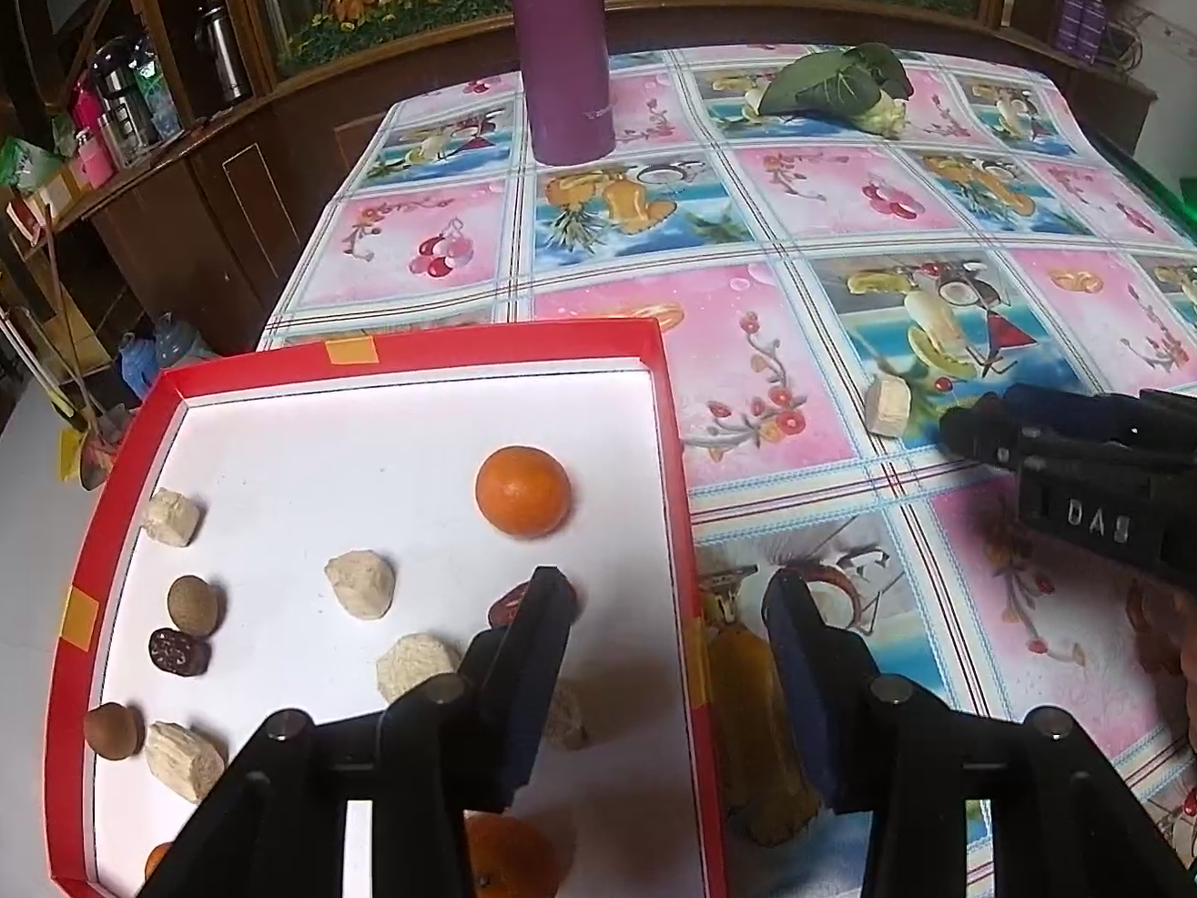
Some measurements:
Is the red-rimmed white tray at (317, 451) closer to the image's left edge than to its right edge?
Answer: yes
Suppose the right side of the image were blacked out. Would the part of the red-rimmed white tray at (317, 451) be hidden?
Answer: no
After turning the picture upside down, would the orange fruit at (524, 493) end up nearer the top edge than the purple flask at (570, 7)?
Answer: yes
